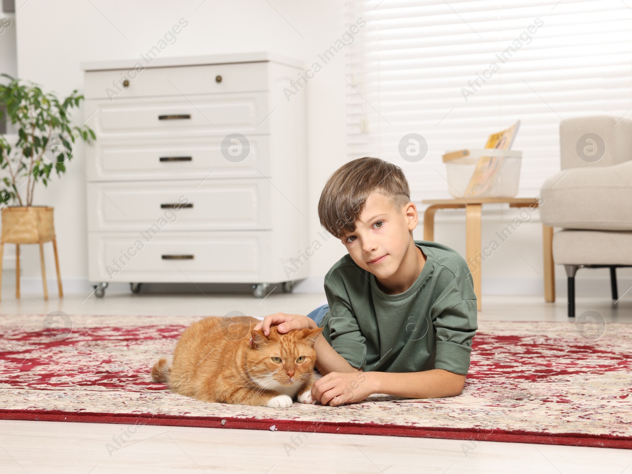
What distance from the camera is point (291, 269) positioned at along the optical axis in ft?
11.1

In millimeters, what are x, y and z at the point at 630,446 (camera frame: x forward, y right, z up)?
(870, 416, -277)

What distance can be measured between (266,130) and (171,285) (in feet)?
3.72

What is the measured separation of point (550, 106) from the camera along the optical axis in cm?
331

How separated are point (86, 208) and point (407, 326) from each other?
287 cm

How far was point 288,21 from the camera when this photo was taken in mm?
3643

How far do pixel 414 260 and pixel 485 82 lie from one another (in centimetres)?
244

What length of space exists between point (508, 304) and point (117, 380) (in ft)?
6.55

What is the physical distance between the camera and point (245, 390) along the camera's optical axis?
114cm

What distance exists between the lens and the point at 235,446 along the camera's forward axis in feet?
3.03

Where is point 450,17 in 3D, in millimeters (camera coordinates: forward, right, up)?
(3429, 699, 1142)

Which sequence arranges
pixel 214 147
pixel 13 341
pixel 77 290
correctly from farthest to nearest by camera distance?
1. pixel 77 290
2. pixel 214 147
3. pixel 13 341

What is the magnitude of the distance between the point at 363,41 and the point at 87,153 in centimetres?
158

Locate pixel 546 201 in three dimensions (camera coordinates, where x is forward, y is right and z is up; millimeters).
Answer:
(2314, 811, 126)

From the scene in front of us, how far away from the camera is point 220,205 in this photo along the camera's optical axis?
130 inches

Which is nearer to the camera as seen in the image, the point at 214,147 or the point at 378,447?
the point at 378,447

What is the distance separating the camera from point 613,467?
81cm

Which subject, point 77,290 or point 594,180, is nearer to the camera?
point 594,180

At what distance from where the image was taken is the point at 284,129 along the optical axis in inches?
131

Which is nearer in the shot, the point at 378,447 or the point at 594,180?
the point at 378,447

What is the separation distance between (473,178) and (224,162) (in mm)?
1246

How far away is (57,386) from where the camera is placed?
1330 millimetres

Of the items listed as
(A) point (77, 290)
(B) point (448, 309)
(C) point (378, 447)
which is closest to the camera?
(C) point (378, 447)
